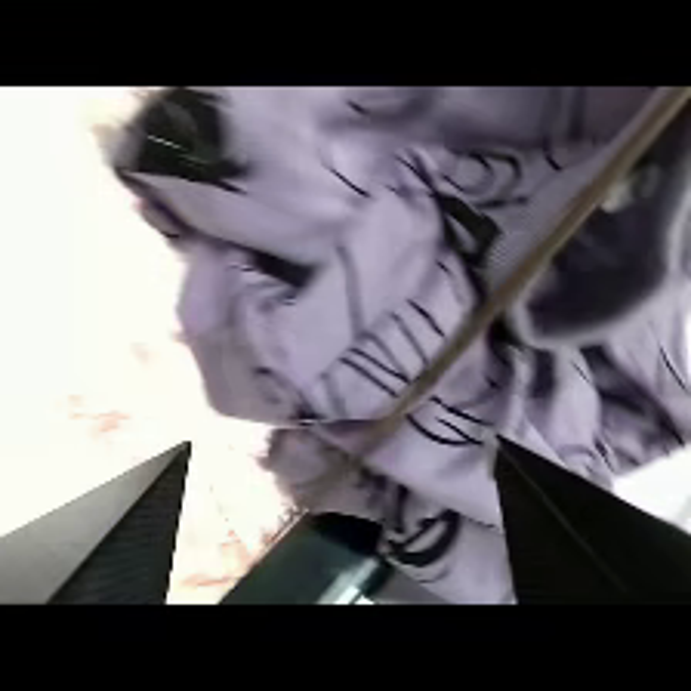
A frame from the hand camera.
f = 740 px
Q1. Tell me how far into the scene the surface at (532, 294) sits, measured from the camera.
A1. approximately 12.2 in

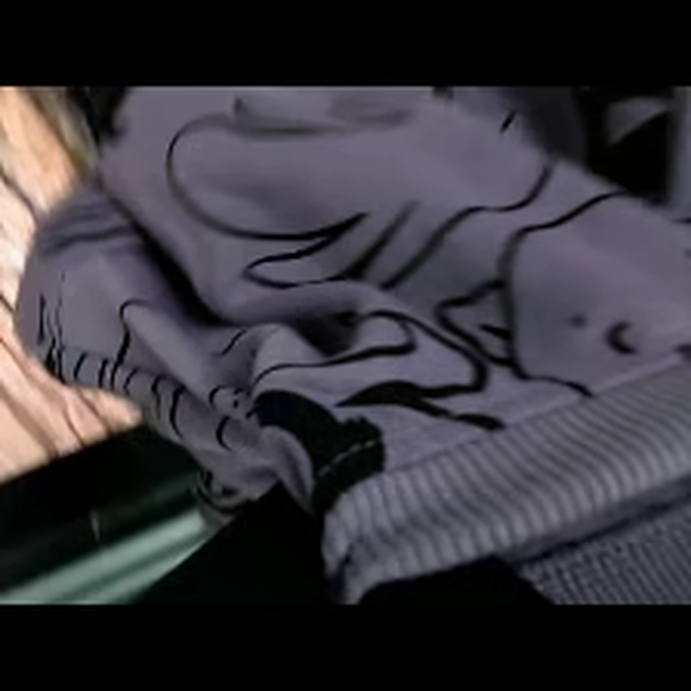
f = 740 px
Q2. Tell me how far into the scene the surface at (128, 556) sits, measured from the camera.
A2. approximately 16.4 in

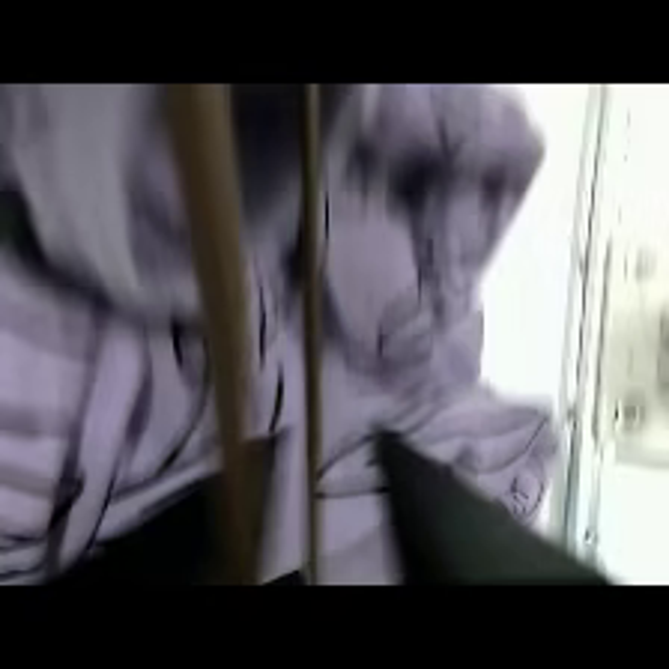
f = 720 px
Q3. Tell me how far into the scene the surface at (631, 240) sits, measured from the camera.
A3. approximately 13.4 in

